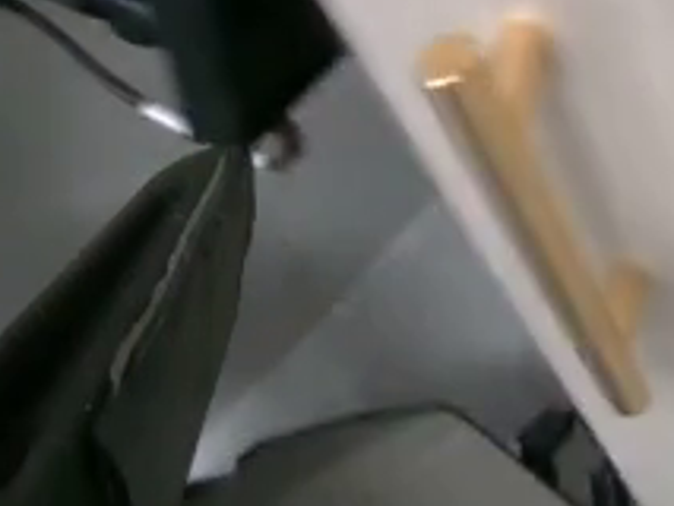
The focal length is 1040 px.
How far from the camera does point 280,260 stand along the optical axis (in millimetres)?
998

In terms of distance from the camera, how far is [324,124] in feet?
3.107

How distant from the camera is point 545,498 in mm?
653

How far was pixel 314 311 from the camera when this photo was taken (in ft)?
3.458

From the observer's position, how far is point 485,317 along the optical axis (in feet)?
3.230

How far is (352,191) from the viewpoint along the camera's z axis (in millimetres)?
1002

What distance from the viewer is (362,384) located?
1.013 meters

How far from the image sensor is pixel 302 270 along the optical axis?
3.344 feet
